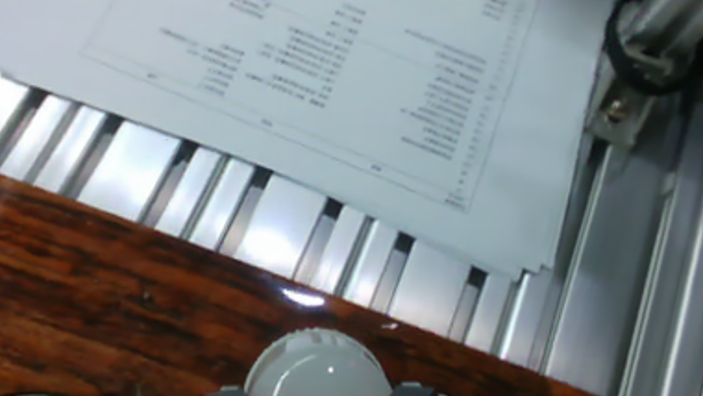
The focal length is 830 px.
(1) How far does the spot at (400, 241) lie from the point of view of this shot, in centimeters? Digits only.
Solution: 42.0
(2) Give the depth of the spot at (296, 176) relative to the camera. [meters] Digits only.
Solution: 0.421
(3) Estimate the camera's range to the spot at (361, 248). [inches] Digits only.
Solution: 16.3
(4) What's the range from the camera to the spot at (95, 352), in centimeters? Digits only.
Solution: 37.6
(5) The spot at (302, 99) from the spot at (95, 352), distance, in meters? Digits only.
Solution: 0.163
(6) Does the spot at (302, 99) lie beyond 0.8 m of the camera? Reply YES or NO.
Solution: NO
